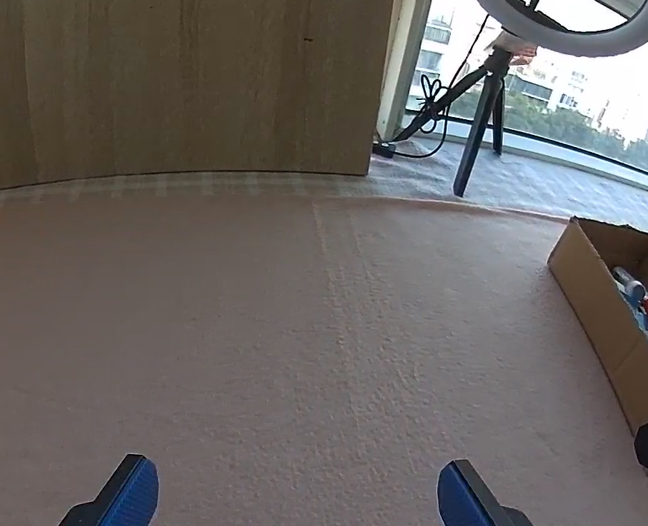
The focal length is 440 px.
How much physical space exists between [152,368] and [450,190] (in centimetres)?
40.1

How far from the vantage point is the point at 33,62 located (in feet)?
1.173

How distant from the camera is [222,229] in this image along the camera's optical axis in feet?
1.301

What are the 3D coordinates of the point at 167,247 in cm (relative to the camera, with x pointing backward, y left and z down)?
(-36.9, 13.6, -1.7)

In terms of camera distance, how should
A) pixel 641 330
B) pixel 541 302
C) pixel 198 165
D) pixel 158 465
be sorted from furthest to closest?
pixel 198 165 > pixel 541 302 > pixel 641 330 > pixel 158 465

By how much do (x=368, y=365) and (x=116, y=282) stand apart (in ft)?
0.689

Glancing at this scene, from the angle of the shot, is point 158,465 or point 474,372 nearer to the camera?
point 158,465

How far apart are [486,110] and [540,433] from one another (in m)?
0.383

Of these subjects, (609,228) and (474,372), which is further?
(609,228)

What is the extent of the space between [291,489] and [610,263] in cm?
44.7

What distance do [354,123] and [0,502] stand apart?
47.3 cm

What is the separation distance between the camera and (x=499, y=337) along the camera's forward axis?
13.67 inches

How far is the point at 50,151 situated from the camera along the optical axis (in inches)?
16.26

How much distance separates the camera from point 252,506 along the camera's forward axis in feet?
0.713

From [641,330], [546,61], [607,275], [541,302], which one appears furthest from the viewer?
[546,61]

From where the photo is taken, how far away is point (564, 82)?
64.0 cm

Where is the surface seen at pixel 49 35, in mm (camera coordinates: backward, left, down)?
(-348, 272, -253)

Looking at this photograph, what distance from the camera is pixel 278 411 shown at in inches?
10.52

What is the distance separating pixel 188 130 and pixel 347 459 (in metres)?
0.364

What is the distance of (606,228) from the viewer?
1.373 ft

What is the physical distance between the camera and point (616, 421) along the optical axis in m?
0.298

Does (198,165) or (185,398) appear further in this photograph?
(198,165)

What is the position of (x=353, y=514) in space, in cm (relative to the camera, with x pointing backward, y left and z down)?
(-22.2, -1.9, 14.2)
